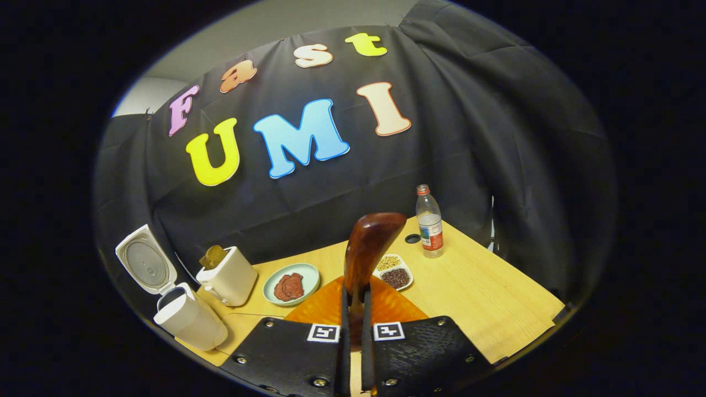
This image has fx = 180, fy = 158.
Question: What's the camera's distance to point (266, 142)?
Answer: About 630 millimetres from the camera.

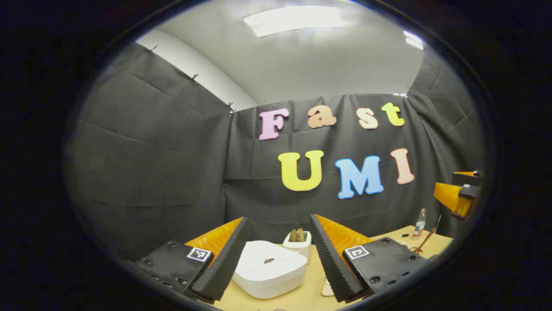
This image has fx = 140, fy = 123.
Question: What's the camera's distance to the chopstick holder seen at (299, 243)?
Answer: About 564 millimetres from the camera.

